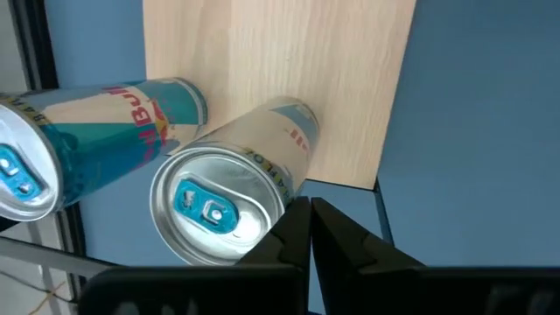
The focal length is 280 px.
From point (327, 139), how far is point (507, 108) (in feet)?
0.488

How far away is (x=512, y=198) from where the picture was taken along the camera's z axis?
0.243 meters

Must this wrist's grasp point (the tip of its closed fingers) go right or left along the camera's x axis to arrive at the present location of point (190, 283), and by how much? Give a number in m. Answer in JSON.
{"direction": "left", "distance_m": 0.022}

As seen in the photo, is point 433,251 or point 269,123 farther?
point 433,251

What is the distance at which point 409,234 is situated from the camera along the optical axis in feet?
0.892

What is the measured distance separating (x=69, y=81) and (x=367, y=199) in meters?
0.327

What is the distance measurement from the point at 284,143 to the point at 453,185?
0.193 metres

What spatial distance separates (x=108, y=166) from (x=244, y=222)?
7.6 centimetres

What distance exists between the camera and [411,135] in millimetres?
244

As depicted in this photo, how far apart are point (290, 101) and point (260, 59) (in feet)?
0.128

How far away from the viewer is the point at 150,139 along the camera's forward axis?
162 mm

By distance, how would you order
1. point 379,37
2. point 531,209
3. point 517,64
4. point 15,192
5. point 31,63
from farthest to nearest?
point 31,63, point 531,209, point 517,64, point 379,37, point 15,192

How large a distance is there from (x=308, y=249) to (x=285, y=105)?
133 mm

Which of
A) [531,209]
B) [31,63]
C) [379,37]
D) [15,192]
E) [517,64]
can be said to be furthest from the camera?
[31,63]

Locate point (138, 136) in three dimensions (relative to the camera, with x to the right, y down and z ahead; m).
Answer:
(-0.078, -0.012, 0.152)

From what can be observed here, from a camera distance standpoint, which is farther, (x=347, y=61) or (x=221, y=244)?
(x=347, y=61)

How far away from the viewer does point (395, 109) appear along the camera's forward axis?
0.241 metres

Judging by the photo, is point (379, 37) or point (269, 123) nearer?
point (269, 123)

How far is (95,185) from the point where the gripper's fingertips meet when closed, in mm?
98

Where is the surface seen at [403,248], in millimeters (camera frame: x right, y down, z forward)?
(119, 87, 277)

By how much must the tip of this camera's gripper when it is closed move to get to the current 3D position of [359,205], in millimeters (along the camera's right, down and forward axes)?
(63, 24, 161)

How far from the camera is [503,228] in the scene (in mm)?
253

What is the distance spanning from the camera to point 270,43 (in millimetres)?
203

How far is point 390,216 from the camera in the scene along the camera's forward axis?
270 millimetres

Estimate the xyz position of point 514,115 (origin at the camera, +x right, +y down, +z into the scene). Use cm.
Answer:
(18.6, -3.5, 22.5)

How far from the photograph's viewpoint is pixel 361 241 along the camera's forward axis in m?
0.069

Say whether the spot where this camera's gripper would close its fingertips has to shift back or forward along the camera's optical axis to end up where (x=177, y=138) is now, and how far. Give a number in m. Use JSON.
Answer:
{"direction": "forward", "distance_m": 0.080}
